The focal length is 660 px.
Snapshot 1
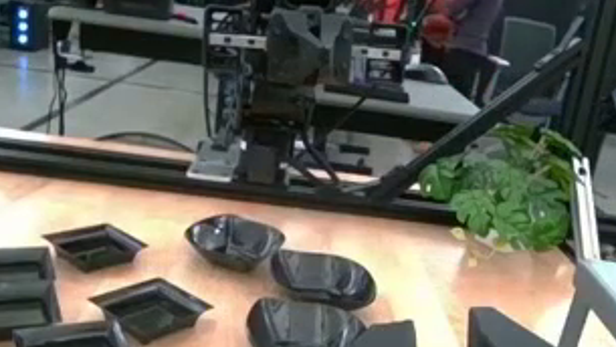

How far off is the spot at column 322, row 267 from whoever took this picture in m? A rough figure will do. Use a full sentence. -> The spot at column 322, row 267 is at a depth of 0.55 metres.
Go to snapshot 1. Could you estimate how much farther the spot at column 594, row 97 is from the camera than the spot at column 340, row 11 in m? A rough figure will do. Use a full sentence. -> Seen from the camera, the spot at column 594, row 97 lies further off than the spot at column 340, row 11 by about 0.13 metres.
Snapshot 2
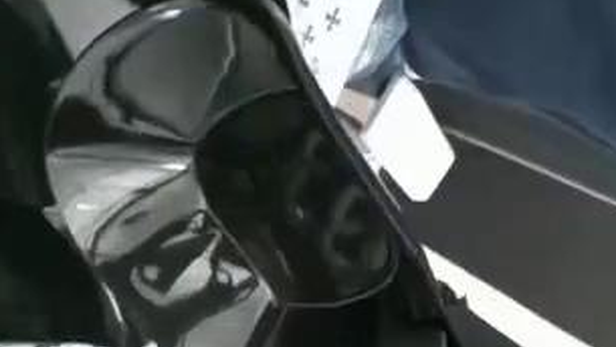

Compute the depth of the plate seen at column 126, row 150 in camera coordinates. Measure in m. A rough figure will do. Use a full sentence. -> The estimated depth of the plate seen at column 126, row 150 from the camera is 0.13 metres.
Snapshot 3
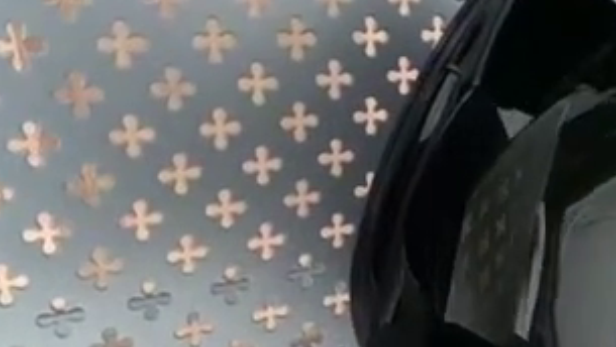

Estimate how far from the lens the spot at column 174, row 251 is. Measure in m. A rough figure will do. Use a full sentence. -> Along the camera's viewing axis, the spot at column 174, row 251 is 0.13 metres out.
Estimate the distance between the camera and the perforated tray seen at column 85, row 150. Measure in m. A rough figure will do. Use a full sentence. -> From the look of it, the perforated tray seen at column 85, row 150 is 0.12 metres from the camera.
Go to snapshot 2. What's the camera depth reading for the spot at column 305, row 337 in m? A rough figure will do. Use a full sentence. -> The spot at column 305, row 337 lies at roughly 0.12 metres from the camera.
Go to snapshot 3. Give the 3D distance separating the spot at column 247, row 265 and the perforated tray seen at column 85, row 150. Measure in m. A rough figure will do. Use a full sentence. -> The actual distance between the spot at column 247, row 265 and the perforated tray seen at column 85, row 150 is close to 0.04 metres.
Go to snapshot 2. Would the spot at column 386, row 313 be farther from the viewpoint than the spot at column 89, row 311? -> No
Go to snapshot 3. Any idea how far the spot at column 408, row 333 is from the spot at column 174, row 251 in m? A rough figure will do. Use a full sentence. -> The estimated distance from the spot at column 174, row 251 to the spot at column 408, row 333 is 0.06 metres.
